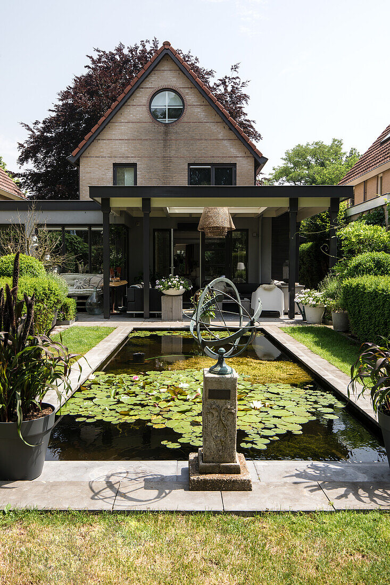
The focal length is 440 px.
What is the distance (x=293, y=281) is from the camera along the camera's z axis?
11492mm

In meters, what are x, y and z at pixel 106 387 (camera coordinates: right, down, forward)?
(-1.13, 1.22, 5.60)

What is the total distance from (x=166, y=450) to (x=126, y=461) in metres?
0.42

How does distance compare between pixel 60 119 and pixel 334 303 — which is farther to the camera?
pixel 60 119

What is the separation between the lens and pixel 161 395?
5.17 m

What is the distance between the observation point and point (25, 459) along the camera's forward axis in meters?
3.11

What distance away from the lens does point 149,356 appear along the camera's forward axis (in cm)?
755

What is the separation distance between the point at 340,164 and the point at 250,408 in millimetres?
38169

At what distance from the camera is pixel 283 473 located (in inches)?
129

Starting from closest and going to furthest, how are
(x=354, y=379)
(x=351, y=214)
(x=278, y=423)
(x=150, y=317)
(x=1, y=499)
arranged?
(x=1, y=499), (x=354, y=379), (x=278, y=423), (x=150, y=317), (x=351, y=214)

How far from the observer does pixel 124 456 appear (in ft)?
12.2

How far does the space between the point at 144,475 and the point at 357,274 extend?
24.8 ft

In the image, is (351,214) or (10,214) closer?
(10,214)

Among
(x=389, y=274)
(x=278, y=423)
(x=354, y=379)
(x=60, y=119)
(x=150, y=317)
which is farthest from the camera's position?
(x=60, y=119)

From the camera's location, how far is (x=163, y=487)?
3.02 metres

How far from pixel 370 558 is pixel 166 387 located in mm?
3456

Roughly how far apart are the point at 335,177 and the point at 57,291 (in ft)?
106

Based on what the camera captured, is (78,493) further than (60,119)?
No

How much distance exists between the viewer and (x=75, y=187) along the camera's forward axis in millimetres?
23719

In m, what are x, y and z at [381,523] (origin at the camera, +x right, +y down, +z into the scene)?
(1.10, 1.36, 2.58)

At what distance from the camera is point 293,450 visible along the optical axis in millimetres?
3859

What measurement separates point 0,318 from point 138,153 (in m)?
14.0

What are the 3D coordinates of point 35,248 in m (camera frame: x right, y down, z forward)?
(-4.73, -1.32, 13.05)
